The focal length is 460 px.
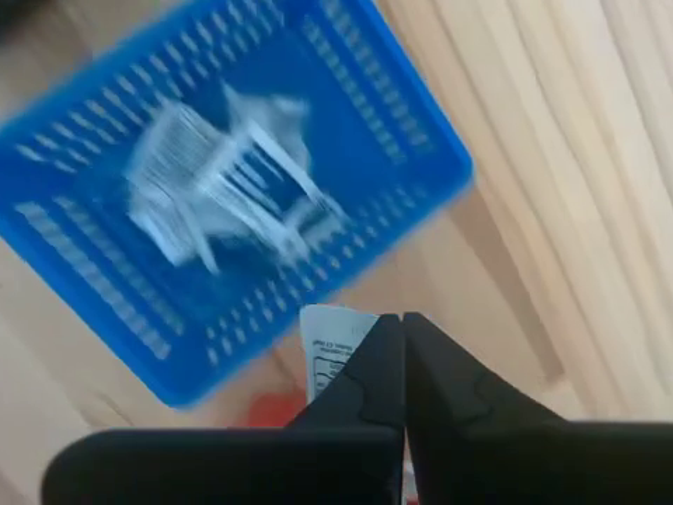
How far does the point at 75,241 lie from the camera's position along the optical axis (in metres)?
0.182

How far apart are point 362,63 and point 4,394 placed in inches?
8.66

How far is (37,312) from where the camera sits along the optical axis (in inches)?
8.39

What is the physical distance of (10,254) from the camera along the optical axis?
0.684 ft

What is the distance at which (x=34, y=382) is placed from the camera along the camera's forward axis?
0.216 meters

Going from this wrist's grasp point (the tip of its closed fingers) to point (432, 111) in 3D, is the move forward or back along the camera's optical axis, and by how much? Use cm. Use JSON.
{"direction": "forward", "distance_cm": 7.1}

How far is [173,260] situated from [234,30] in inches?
4.06

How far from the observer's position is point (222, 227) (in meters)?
0.208

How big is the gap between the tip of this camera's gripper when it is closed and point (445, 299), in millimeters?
152

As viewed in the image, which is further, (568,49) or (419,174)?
(568,49)

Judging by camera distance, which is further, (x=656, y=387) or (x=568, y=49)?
(x=656, y=387)

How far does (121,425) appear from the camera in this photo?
22.8cm

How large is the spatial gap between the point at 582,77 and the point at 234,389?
0.889 feet

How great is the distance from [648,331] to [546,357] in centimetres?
8.7

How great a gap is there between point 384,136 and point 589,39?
6.24 inches

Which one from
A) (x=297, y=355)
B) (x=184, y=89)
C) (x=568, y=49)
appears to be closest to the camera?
(x=184, y=89)

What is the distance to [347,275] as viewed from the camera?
19.0cm

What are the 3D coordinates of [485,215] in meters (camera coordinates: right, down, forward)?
(0.088, -0.022, 0.265)

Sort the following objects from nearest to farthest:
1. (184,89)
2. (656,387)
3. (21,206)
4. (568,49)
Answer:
(21,206) → (184,89) → (568,49) → (656,387)

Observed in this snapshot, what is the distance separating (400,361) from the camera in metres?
0.078

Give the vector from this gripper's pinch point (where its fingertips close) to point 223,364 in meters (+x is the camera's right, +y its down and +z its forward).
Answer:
(-0.061, 0.026, 0.076)

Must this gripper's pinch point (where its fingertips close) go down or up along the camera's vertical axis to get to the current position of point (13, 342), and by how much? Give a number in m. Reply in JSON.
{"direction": "down", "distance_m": 0.022}

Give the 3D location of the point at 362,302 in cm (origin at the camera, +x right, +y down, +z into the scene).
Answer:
(1.4, 2.7, 24.3)

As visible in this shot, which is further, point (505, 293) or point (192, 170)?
point (505, 293)

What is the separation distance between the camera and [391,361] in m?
0.078

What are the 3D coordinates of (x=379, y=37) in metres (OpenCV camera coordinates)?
(0.017, -0.083, 0.175)

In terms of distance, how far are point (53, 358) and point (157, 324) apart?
65 mm
